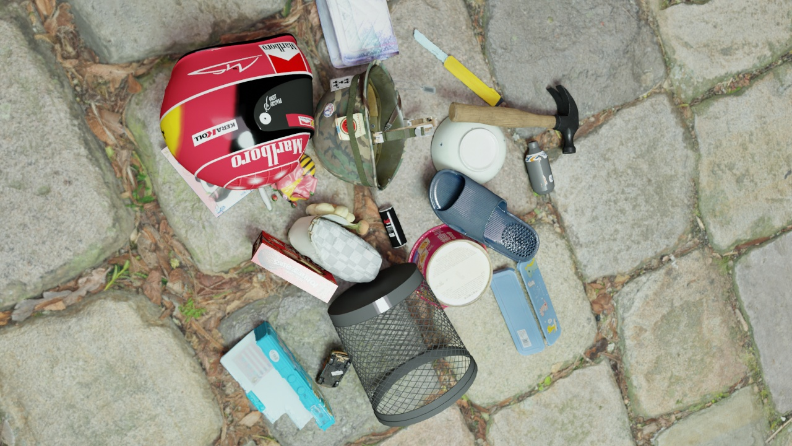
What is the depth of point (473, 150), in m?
1.08
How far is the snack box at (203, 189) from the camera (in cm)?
103.4
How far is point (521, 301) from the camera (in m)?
1.19
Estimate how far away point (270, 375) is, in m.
1.05
